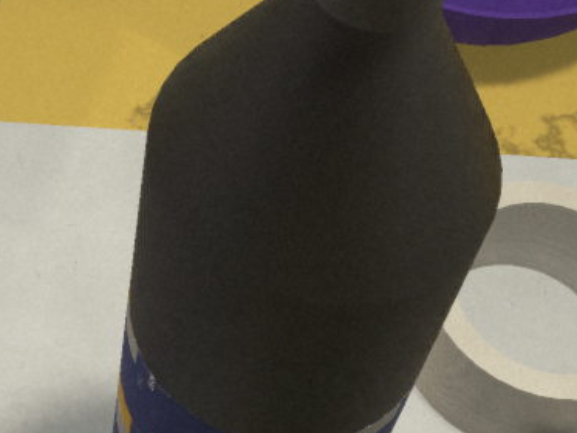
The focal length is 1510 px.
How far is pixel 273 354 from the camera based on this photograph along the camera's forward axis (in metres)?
0.370

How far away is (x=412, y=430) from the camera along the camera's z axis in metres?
0.594

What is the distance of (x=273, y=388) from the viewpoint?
38.5cm

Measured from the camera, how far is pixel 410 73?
1.063 feet

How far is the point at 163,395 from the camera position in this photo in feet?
1.374

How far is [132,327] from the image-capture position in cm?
42.4

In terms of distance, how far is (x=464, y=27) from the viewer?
2.115ft
